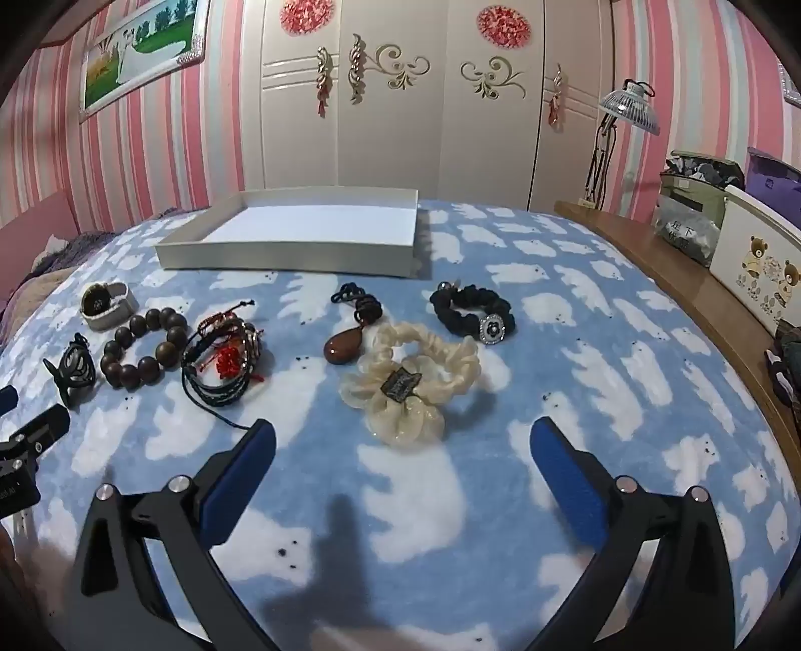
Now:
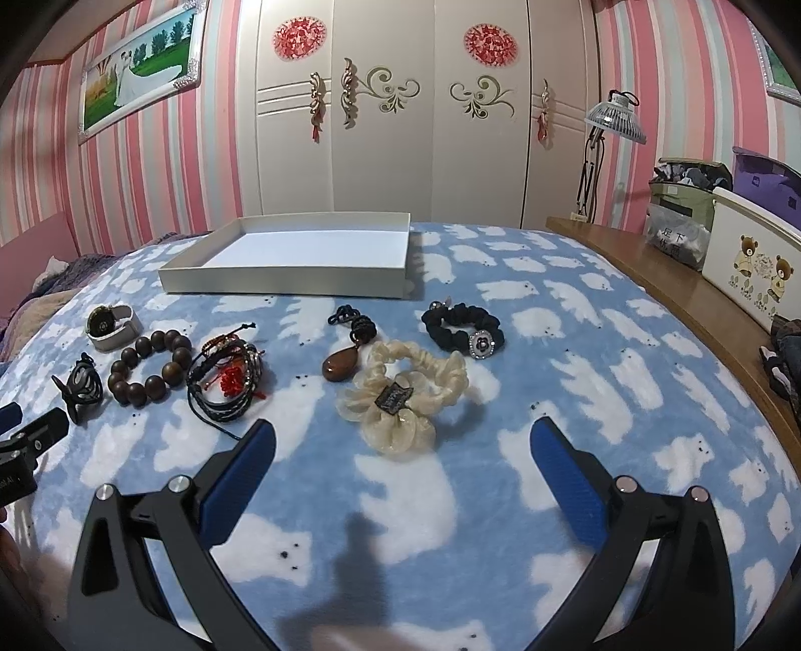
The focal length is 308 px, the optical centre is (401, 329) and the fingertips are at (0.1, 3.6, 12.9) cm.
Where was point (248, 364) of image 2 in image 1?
[245, 344]
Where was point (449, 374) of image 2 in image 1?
[460, 360]
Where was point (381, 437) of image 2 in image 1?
[387, 427]
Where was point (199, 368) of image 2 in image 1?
[194, 348]
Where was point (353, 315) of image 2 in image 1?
[357, 294]
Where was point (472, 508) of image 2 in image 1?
[482, 504]
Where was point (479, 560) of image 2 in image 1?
[488, 560]
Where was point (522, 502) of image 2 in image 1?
[533, 499]
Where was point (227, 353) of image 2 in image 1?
[224, 332]
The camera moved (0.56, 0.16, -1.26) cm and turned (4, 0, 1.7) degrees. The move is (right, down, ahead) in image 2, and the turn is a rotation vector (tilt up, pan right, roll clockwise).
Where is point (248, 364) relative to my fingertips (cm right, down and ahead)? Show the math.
Same point in image 1: (245, 344)
Lens distortion: small
Corrected for the turn = (245, 344) rotated by (-4, 0, -1.7) degrees = (245, 370)
Shift in y = 370 - 364 = 6 px, too small to triangulate
Depth: about 19.9 cm
Right of the camera: about -10.9 cm
Down from the camera: about 2.5 cm
Offset = (right, down, depth) - fingertips = (-10.9, 2.5, 19.9) - (0.1, 3.6, 12.9) = (-11.0, -1.1, 7.0) cm
Between the fingers? no
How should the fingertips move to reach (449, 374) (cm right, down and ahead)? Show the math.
Same point in image 1: (460, 360)
Lens distortion: small
Corrected for the turn = (460, 360) rotated by (-4, 0, -1.7) degrees = (462, 380)
Shift in x = 462 - 449 = 13 px
Pixels from centre = 462 - 401 = 61 px
Depth = (focal length * move right - pixels from centre * move ahead) / shift = (308 * 0.56 - 61 * (-1.26)) / 13 = (172.48 - (-76.86)) / 13 = 249.34 / 13 = 19.2 cm
Right of the camera = (x - centre x) * depth / focal length = (449 - 401) * 19.2 / 308 = 3.0 cm
Down from the camera = (y - centre y) * depth / focal length = (374 - 329) * 19.2 / 308 = 2.8 cm
Offset = (right, down, depth) - fingertips = (3.0, 2.8, 19.2) - (0.1, 3.6, 12.9) = (2.9, -0.8, 6.3) cm
Between the fingers? no
